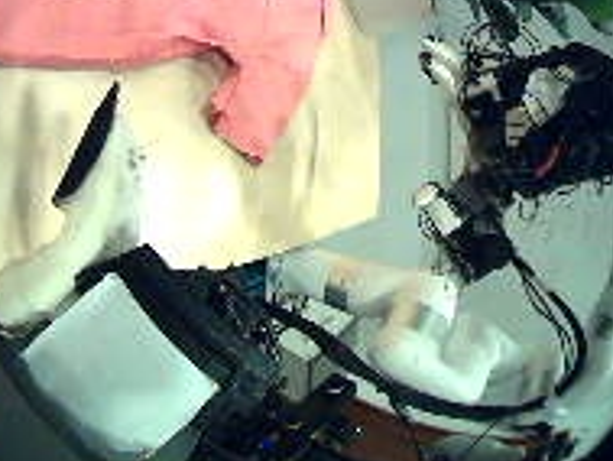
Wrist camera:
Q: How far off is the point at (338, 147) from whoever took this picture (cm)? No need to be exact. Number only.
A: 52
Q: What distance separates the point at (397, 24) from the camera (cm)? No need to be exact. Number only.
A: 47
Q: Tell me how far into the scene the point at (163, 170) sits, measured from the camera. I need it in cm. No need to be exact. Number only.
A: 25
